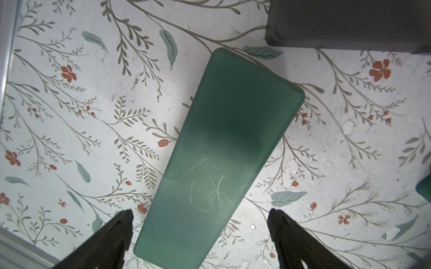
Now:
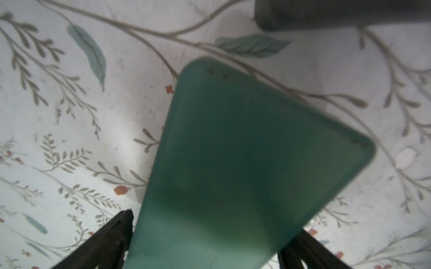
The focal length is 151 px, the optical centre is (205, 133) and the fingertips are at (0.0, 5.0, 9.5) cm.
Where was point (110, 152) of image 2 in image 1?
[163, 111]
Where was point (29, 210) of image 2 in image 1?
[83, 158]
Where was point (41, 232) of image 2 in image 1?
[85, 180]
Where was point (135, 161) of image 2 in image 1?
[179, 119]
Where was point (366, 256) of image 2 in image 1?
[332, 207]
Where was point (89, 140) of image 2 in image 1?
[151, 102]
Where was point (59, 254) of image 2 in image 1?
[92, 205]
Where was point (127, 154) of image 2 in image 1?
[175, 114]
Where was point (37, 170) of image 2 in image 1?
[104, 123]
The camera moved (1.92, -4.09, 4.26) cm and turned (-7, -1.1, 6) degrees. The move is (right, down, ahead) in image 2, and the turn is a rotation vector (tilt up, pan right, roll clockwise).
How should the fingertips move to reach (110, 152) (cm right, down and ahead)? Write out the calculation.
Same point in image 1: (163, 111)
Lens distortion: small
With the camera's turn undone = (163, 111) rotated by (7, 1.1, -6) degrees = (162, 96)
Shift in y = 96 - 152 = -56 px
Pixels from centre = 96 - 133 = -37 px
Depth = (focal length * move down - pixels from centre * move ahead) / shift = (151 * (-4.09) - (-37) * 4.26) / (-56) = (-617.59 - (-157.62)) / (-56) = -459.97 / (-56) = 8.2 cm
Right of the camera = (x - centre x) * depth / focal length = (110 - 205) * 8.2 / 151 = -5.2 cm
Down from the camera = (y - centre y) * depth / focal length = (152 - 133) * 8.2 / 151 = 1.0 cm
Offset = (right, down, depth) - fingertips = (-5.2, 1.0, 8.2) - (0.0, 5.0, 9.5) = (-5.2, -4.0, -1.3) cm
Is that point where the fingertips would close? no
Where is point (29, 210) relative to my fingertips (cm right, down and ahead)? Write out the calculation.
Same point in image 1: (83, 158)
Lens distortion: small
With the camera's turn undone = (83, 158) rotated by (7, 1.1, -6) degrees = (92, 151)
Shift in x = 92 - 29 = 63 px
Pixels from centre = 92 - 205 = -113 px
Depth = (focal length * move right - pixels from centre * move ahead) / shift = (151 * 1.92 - (-113) * 4.26) / 63 = (289.92 - (-481.38)) / 63 = 771.3 / 63 = 12.2 cm
Right of the camera ≈ -14.3 cm
Down from the camera ≈ 5.9 cm
Offset = (right, down, depth) - fingertips = (-14.3, 5.9, 12.2) - (0.0, 5.0, 9.5) = (-14.3, 0.9, 2.7) cm
Is that point where the fingertips would close? no
